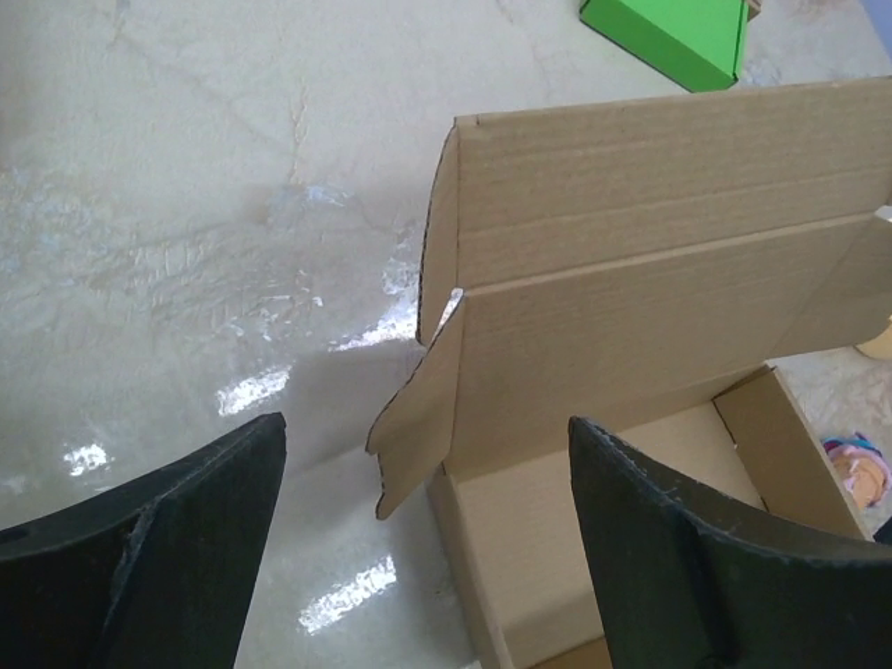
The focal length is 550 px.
Query: gripper pushed 7.4 centimeters where it points... still short of the box near (643, 250)?
1) No 2) Yes
Result: 1
Query: Left/right offset of the box near (643, 250) with respect to the end effector?
1) right 6.9 centimeters 2) left 6.9 centimeters
Result: 1
